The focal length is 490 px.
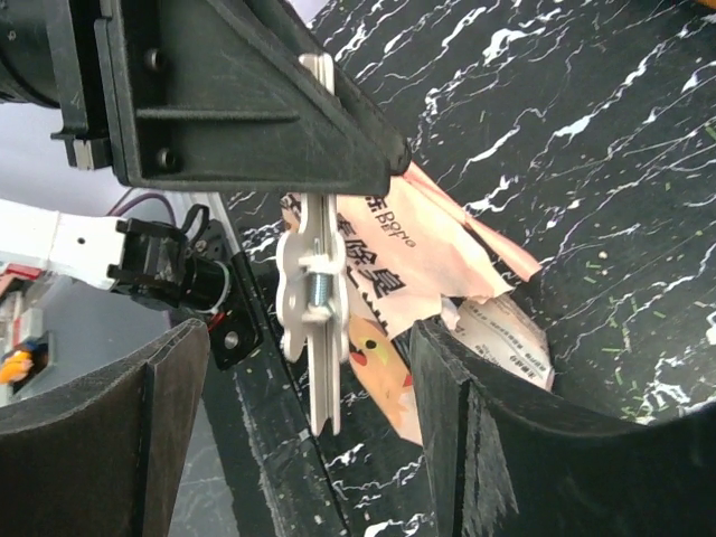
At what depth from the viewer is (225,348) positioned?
21.91 inches

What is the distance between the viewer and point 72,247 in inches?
17.38

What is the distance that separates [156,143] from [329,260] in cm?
6.7

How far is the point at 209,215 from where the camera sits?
63.4cm

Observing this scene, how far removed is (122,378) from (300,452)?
0.406 metres

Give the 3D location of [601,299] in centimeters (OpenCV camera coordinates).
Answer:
(17.6, 2.2, 36.1)

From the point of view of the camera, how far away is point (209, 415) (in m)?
0.542

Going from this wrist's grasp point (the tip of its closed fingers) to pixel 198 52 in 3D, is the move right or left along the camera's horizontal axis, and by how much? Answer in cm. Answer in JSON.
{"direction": "left", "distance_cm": 3.3}

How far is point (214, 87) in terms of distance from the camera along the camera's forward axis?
14.9 cm

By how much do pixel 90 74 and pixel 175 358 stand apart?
0.093 meters

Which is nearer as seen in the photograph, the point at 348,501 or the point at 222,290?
the point at 348,501

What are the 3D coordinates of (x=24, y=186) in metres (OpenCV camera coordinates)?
(-0.494, -0.122, 0.686)

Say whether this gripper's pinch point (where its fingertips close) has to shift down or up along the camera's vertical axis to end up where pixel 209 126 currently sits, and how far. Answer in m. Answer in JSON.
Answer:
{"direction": "up", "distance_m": 0.065}

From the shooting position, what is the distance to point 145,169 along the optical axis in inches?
5.90

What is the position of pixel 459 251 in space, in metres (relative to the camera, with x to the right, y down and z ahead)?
(0.067, -0.011, 0.327)

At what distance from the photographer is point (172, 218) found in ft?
2.220

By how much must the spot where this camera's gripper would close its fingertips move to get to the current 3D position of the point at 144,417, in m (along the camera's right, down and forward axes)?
(-0.028, 0.011, -0.052)

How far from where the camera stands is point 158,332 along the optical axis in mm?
638

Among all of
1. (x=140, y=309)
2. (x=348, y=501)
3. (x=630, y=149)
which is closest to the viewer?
(x=630, y=149)

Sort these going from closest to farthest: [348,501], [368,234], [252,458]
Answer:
[368,234]
[348,501]
[252,458]

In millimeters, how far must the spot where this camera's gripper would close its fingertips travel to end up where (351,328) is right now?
187

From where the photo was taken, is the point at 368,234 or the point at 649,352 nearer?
the point at 368,234

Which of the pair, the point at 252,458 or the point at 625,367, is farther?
the point at 252,458

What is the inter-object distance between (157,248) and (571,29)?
0.437 metres

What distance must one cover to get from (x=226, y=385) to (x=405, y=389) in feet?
0.984

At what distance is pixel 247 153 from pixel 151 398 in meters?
0.086

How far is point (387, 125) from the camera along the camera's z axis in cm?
16.7
